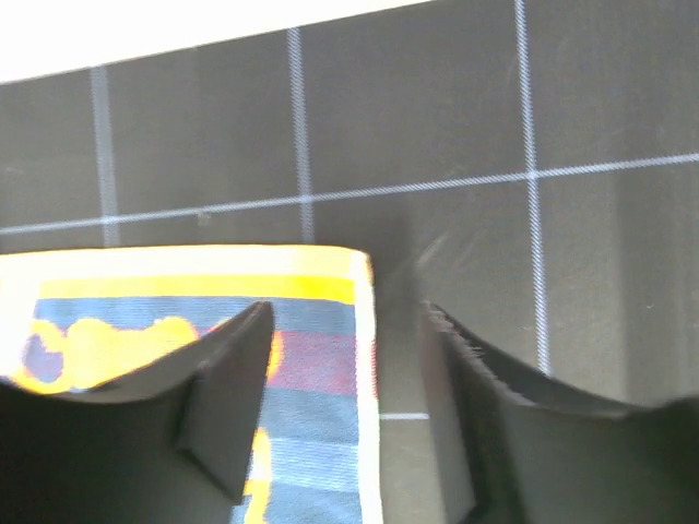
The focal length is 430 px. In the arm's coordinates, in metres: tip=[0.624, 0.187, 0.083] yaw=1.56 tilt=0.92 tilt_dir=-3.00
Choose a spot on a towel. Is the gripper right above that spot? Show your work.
Towel: pixel (89, 316)
Where the gripper would land: (365, 303)
Error right in the image ≈ -0.148 m
Error up in the image ≈ -0.010 m
Image right, in the arm's axes = (cos(yaw), sin(yaw)) = (cos(1.56), sin(1.56)) = (0.011, 1.000)
Image up, in the arm's axes = (-sin(yaw), cos(yaw)) = (-1.000, 0.011)
Move = error right · image right + error up · image up = -0.148 · (0.011, 1.000) + (-0.010) · (-1.000, 0.011) = (0.008, -0.148) m
Target = tip + move = (0.624, 0.187) + (0.008, -0.148) = (0.632, 0.039) m
Distance to move = √(0.008² + (-0.148)²) = 0.148 m
Lined up (within 0.02 m)? 0.148 ≥ 0.02, so no
